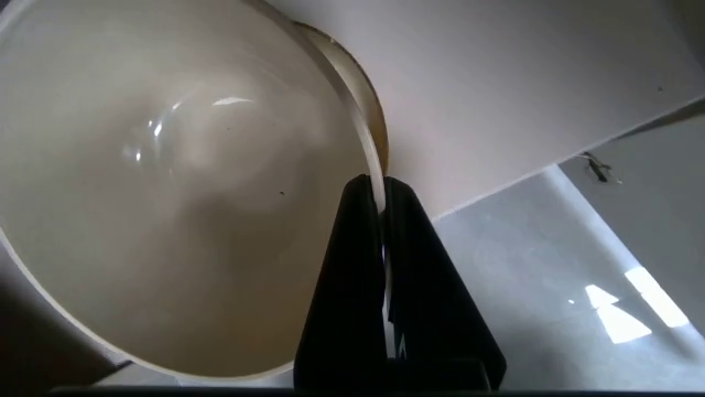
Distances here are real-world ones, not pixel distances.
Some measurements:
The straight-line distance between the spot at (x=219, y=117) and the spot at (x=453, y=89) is 4.5 inches.
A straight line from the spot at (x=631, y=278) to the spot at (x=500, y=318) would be 7.6 inches long.
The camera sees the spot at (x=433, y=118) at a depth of 6.5 inches.
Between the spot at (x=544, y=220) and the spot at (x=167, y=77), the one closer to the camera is the spot at (x=167, y=77).
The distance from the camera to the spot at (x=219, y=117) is 7.1 inches.
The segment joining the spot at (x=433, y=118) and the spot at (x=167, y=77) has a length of 5.0 inches.
